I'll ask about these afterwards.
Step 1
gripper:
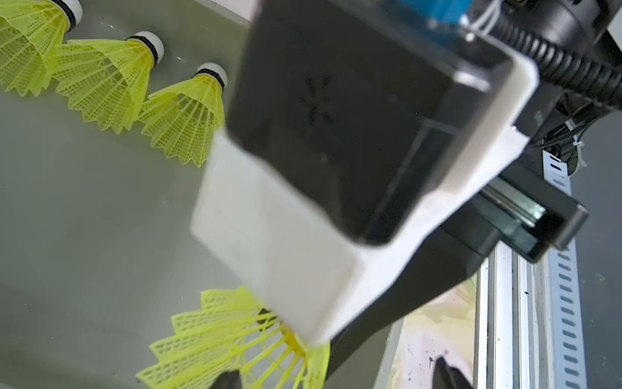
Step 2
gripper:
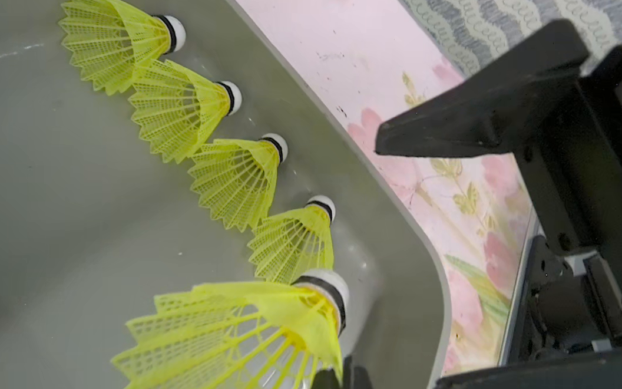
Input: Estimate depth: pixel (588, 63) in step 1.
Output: 7.9 cm
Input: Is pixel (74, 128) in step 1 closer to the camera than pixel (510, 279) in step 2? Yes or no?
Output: yes
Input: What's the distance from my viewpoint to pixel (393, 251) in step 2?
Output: 32.7 cm
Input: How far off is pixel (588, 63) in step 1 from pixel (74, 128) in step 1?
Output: 32.1 cm
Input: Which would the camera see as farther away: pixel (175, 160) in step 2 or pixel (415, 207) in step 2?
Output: pixel (415, 207) in step 2
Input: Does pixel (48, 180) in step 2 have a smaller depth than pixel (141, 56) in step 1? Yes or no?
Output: yes
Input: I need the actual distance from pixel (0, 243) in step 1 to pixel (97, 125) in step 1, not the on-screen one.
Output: 9.3 cm
